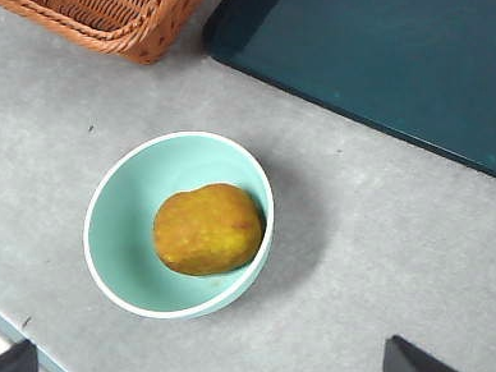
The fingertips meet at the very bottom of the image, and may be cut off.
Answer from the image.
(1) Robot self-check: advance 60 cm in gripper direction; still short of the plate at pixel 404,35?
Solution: No.
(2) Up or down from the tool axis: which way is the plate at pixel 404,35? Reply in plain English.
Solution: The gripper should go up.
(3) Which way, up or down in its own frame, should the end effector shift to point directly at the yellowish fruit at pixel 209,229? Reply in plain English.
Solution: Go down.
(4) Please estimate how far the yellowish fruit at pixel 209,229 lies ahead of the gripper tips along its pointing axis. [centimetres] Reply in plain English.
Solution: Something like 21.6 cm.
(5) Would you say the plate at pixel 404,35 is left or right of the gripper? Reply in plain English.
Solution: Right, I think.
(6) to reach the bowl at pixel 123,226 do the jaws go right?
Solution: No.
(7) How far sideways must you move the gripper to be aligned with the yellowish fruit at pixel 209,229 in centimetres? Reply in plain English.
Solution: My estimate is 0.2 cm to the left.
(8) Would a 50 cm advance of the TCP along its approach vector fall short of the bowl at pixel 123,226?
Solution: No.
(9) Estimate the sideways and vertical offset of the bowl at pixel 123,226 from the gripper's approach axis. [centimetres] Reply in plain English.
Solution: You'd move 5.9 cm to the left and 7.2 cm down.
